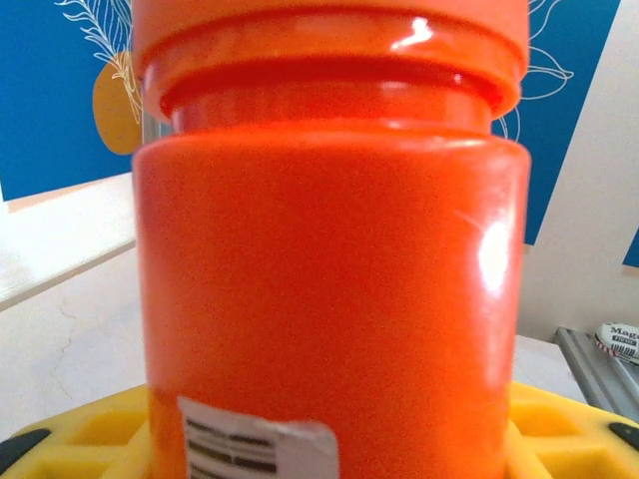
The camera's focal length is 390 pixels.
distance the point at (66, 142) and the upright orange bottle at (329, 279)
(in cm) 61.8 centimetres
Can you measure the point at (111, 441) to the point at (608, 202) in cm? 66.8 centimetres
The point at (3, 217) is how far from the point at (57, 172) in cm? 9.1 centimetres
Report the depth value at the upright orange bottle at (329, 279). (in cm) 4.7 centimetres
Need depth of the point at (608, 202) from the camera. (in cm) 55.6 centimetres
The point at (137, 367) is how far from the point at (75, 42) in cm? 43.3 centimetres
